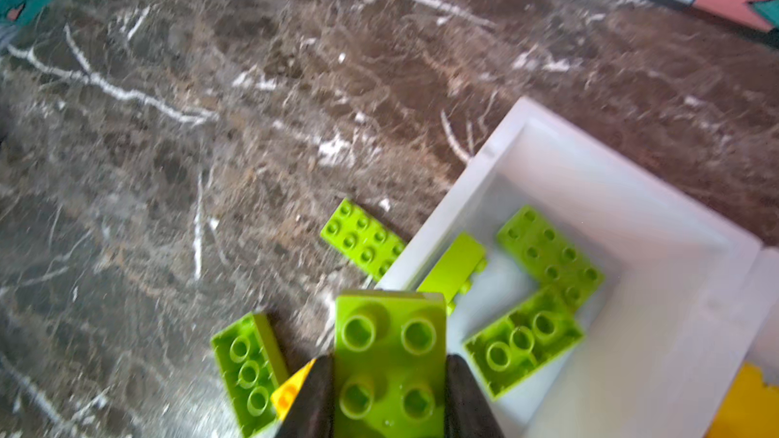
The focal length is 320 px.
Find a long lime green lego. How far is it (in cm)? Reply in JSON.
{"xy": [245, 347], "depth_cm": 21.9}
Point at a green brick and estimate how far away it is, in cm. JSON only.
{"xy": [535, 332], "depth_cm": 18.7}
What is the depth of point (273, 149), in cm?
27.8
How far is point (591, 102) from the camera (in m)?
0.250
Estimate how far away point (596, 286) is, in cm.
20.1
